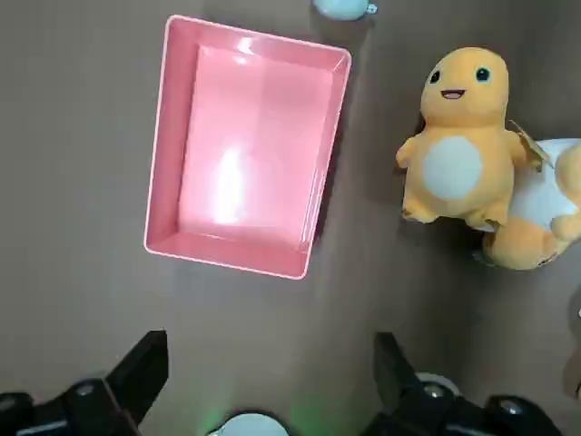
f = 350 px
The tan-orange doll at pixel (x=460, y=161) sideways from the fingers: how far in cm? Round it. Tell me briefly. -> From here, 23 cm right.
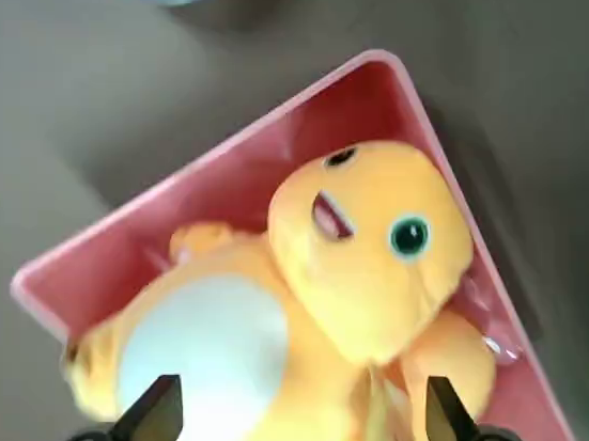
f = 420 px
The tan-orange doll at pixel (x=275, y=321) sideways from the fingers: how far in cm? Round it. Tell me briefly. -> From here, 2 cm left.
